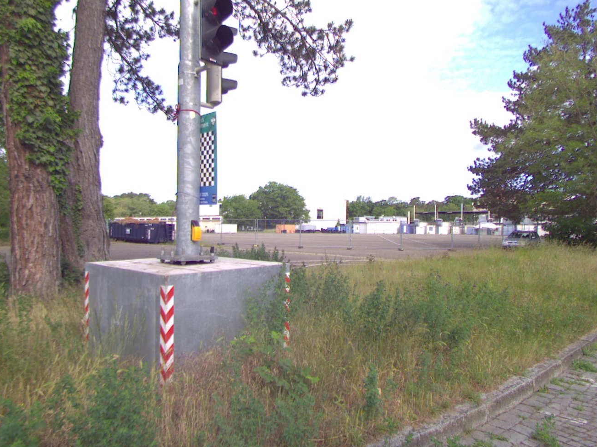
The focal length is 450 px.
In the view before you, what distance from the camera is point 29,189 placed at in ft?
19.3

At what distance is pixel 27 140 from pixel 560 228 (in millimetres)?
31914

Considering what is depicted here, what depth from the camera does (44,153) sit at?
19.5ft

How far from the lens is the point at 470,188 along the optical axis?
39396 mm

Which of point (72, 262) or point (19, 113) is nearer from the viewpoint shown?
point (19, 113)

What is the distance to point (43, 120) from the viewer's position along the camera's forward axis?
18.9 feet

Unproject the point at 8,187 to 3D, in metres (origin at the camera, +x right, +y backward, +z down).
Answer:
(-3.88, -5.88, -0.47)

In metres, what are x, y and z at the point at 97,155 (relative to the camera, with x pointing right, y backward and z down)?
(-3.48, -7.71, -1.14)

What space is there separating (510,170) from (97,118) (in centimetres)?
3579

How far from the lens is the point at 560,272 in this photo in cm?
1027

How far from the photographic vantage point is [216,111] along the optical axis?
14.0 feet

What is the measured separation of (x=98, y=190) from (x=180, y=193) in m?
4.05

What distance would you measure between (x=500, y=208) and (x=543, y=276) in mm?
31212

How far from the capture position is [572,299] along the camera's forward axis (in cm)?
826

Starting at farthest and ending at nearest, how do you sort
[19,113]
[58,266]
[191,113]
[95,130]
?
[95,130] → [58,266] → [19,113] → [191,113]

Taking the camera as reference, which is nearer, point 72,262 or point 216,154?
point 216,154

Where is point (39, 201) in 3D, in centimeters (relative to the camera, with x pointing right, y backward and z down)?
(-349, -595, -29)

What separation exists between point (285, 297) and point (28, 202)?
151 inches

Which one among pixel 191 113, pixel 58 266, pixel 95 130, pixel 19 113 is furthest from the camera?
pixel 95 130

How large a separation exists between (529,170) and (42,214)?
117 feet

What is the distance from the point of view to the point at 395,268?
11.3m

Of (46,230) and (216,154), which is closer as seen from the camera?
(216,154)

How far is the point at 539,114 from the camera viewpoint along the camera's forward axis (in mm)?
28977
